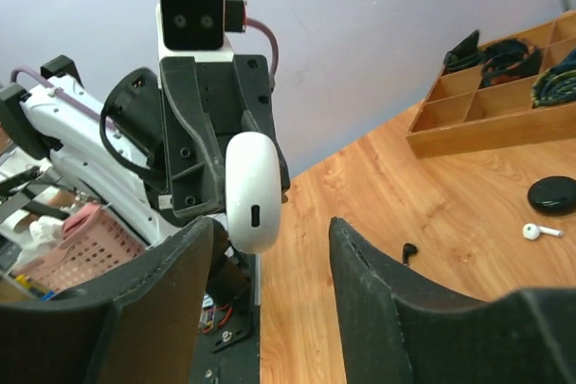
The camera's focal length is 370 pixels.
Q1. gap between jaw tips and the black earbud @ (408, 252) (centimetres)?
A1. 34.7 cm

Q2. Which way is the white earbud @ (541, 230), left or right of the gripper jaws?
A2. right

Q3. Is the fingertip distance to the black case @ (554, 194) shorter than 20 cm?
A3. no

